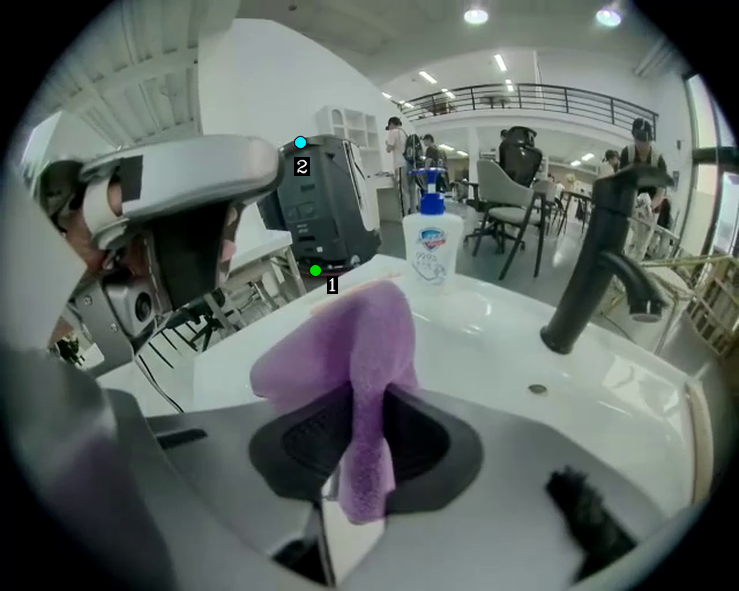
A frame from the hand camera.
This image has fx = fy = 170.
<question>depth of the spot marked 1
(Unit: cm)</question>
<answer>134.2</answer>
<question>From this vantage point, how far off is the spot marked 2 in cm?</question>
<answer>82.7</answer>
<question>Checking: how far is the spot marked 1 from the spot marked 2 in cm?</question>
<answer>91.5</answer>
